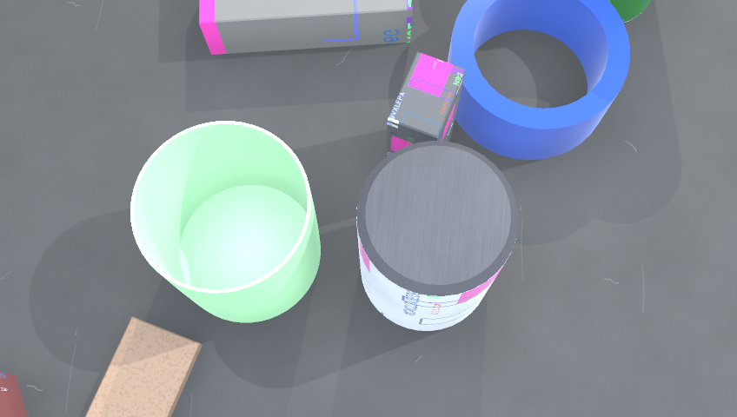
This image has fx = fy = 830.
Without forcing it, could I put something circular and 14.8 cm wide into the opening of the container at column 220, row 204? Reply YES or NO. NO
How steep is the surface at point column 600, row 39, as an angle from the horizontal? 90 deg
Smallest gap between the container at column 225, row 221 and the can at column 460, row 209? 2.3 cm
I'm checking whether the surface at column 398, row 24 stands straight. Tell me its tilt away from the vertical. 0 deg
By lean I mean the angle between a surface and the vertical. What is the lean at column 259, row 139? 0 deg
